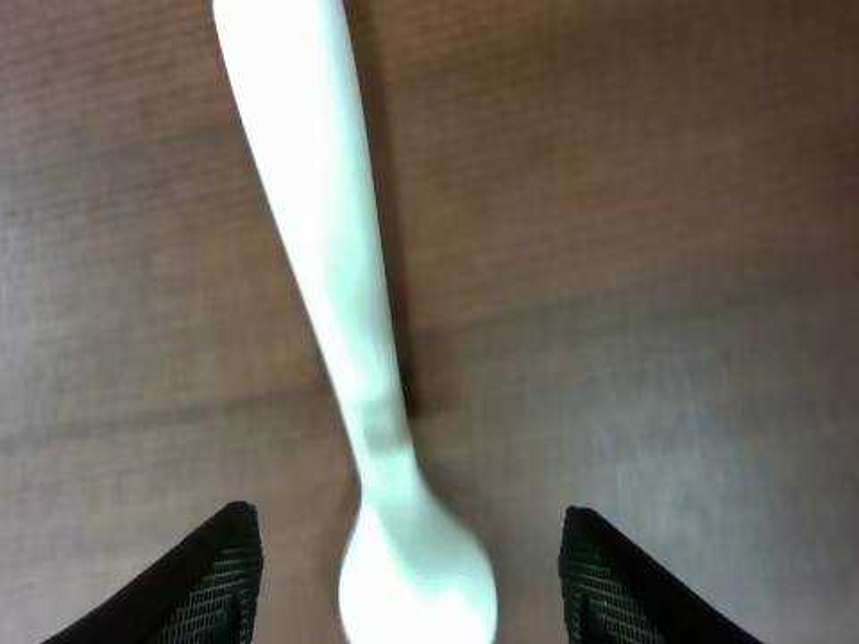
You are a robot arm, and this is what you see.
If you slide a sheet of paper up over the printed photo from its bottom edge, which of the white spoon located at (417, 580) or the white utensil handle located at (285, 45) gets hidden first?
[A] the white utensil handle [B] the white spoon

[B]

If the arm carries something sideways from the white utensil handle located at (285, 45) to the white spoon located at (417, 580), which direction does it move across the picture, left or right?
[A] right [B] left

[A]

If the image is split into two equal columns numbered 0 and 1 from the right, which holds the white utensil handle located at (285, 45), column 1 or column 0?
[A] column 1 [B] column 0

[A]

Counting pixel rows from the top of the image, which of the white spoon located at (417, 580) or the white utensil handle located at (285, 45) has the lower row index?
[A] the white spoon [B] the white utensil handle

[B]

